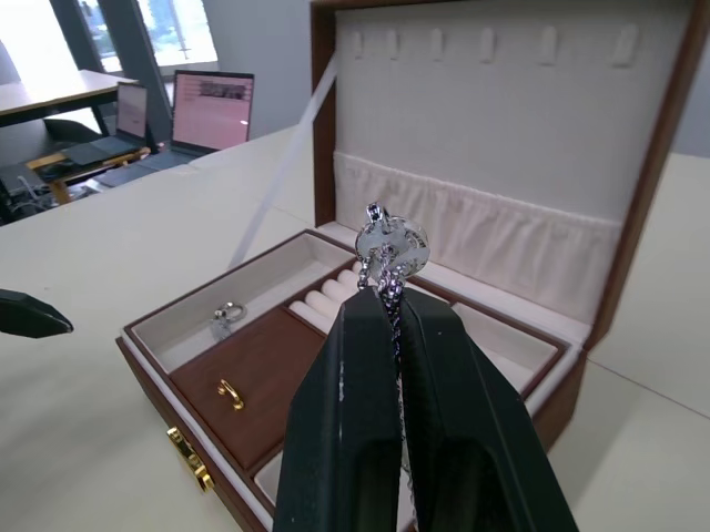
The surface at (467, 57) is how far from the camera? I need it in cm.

around 24.4 cm

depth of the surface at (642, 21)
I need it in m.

around 0.180 m

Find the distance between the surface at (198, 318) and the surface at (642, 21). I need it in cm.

around 29.8 cm

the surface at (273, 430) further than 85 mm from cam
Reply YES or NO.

YES

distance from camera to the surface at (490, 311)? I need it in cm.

around 24.6 cm

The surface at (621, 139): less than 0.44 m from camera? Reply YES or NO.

YES

